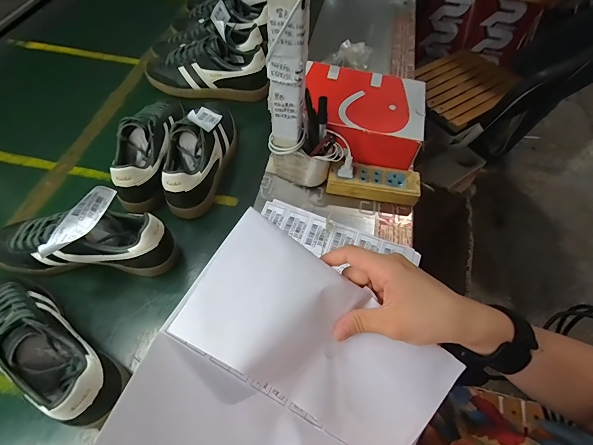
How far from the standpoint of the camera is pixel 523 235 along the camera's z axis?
1.404m

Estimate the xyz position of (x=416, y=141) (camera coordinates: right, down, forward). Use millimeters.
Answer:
(190, -128, 517)

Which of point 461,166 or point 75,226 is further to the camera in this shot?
point 461,166

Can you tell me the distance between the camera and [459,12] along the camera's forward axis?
1.352 m

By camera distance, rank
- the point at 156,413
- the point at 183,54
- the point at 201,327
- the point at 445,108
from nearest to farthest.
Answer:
1. the point at 156,413
2. the point at 201,327
3. the point at 183,54
4. the point at 445,108

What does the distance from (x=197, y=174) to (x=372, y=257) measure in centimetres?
34.7

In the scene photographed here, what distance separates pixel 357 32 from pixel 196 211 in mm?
817

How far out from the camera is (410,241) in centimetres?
52.3

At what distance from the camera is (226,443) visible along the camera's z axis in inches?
8.98

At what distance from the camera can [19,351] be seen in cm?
35.8

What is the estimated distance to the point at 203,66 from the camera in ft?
2.255

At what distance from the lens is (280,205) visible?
0.547m

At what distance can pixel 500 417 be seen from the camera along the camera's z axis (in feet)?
1.335

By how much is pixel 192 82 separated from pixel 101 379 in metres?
0.593

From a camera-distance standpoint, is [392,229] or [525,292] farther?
[525,292]

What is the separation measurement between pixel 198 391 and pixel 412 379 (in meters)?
0.194

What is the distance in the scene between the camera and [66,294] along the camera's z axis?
19.10 inches

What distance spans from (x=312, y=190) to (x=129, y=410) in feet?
1.434

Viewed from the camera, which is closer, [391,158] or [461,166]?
[391,158]

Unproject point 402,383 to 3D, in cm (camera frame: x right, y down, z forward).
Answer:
(9.9, 14.9, 30.3)

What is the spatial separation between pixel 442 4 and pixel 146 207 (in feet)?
4.927

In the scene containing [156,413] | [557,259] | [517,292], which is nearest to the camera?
[156,413]

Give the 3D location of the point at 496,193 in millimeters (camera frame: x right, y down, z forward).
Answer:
(916, -135, 1499)
